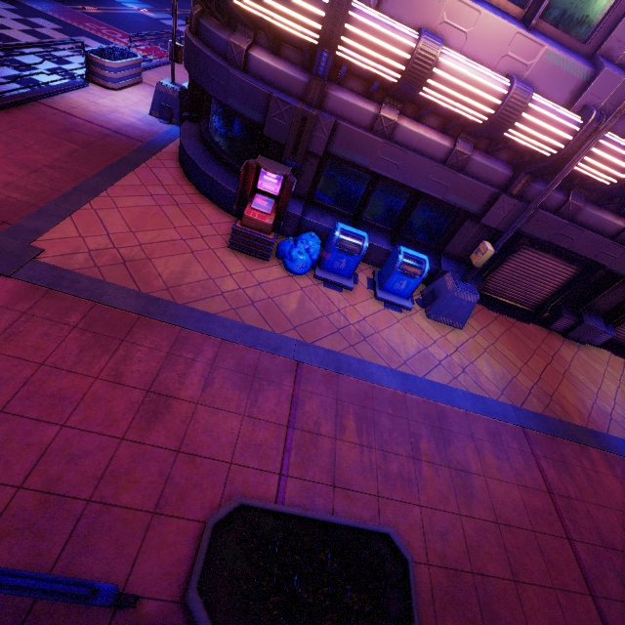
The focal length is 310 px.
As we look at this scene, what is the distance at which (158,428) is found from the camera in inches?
165

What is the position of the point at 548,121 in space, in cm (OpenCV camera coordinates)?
(436, -353, 578)

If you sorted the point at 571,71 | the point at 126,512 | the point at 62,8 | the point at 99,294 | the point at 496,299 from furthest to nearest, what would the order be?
1. the point at 62,8
2. the point at 496,299
3. the point at 571,71
4. the point at 99,294
5. the point at 126,512

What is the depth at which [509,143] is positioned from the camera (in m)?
6.32

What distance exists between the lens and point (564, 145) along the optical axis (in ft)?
19.8

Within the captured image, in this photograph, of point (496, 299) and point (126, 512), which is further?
point (496, 299)

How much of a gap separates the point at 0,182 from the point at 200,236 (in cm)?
385

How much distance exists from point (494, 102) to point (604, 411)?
7.98 metres

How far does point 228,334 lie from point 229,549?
3266 millimetres

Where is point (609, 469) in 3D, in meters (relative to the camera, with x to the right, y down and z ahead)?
(6.33, 3.34, 6.65)

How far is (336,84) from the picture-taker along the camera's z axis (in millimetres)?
6480

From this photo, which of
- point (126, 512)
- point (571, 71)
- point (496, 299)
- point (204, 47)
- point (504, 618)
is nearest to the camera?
point (126, 512)

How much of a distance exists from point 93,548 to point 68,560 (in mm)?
202

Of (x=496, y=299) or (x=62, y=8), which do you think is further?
(x=62, y=8)

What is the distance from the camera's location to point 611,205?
7652 mm

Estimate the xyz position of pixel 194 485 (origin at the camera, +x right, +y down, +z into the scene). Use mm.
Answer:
(-1469, 2163, 3900)

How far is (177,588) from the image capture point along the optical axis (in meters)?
3.24

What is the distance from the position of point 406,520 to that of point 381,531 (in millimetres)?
1299

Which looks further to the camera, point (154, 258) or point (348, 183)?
point (348, 183)

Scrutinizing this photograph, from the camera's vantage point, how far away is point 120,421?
161 inches

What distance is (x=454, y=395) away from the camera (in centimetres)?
650

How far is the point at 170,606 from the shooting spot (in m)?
3.14

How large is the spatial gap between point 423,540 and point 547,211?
7.64 m
